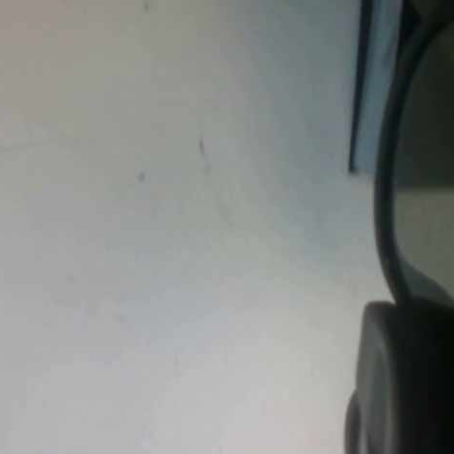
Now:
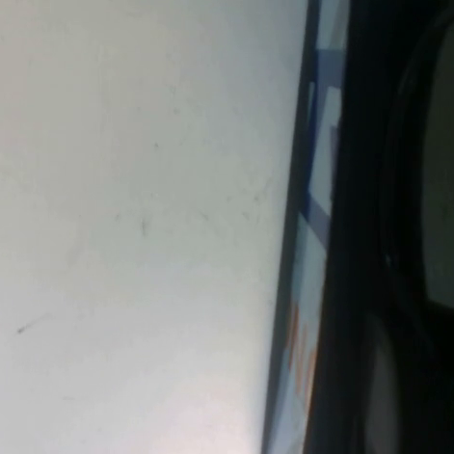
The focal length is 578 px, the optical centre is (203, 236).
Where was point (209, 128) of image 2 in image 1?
out of view
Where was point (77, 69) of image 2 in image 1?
out of view
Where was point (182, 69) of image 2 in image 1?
out of view
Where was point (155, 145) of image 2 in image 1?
out of view
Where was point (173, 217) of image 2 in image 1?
out of view
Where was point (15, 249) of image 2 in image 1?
out of view
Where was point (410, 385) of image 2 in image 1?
on the gripper
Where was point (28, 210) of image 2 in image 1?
out of view
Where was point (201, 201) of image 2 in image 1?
out of view
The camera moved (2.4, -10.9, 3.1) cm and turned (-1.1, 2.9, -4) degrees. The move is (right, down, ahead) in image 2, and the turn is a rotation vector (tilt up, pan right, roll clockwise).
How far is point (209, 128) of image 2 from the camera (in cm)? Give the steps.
In image 1: out of view, so can't triangulate
Depth ≈ 14.2 cm
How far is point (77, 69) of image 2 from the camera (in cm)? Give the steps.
In image 1: out of view, so can't triangulate
Depth ≈ 13.8 cm
